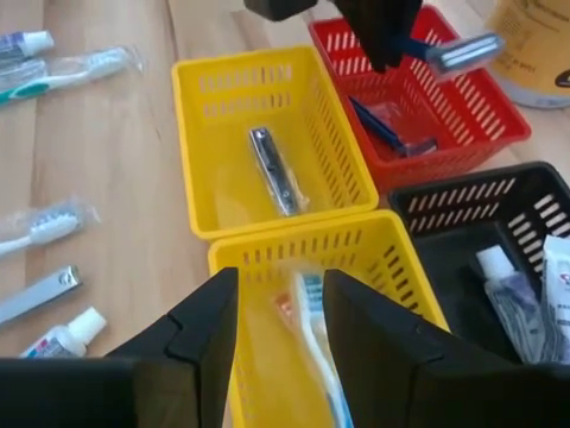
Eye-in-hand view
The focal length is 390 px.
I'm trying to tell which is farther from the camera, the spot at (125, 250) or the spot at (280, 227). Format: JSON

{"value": "spot at (125, 250)"}

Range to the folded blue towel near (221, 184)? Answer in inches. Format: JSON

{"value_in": null}

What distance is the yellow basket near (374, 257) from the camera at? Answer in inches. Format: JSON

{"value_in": 10.0}

